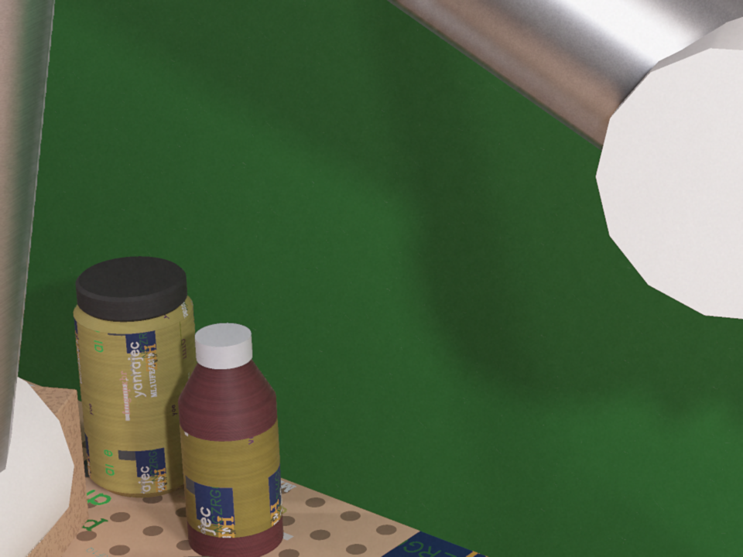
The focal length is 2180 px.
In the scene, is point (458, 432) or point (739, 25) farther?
point (458, 432)

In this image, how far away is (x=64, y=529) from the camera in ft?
3.931

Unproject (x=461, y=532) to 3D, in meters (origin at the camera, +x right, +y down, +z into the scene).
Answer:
(0.058, 0.163, 1.399)

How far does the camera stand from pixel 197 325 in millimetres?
1499

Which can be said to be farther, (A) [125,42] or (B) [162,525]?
(A) [125,42]

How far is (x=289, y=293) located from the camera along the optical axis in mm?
1428

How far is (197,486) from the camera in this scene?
3.857 ft

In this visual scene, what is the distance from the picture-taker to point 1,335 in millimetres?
864

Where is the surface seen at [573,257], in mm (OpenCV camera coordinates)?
(117, -12, 1264)

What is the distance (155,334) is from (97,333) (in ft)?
0.106

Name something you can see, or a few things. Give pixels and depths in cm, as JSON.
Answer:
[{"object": "jar", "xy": [134, 371], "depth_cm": 121.7}]

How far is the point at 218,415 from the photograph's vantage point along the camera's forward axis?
1153mm

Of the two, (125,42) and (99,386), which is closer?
(99,386)

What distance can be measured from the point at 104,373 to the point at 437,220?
0.763ft

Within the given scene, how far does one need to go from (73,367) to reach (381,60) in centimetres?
42.0

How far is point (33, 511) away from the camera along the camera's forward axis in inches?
36.34

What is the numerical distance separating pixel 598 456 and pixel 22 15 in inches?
23.77

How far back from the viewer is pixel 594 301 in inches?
49.76
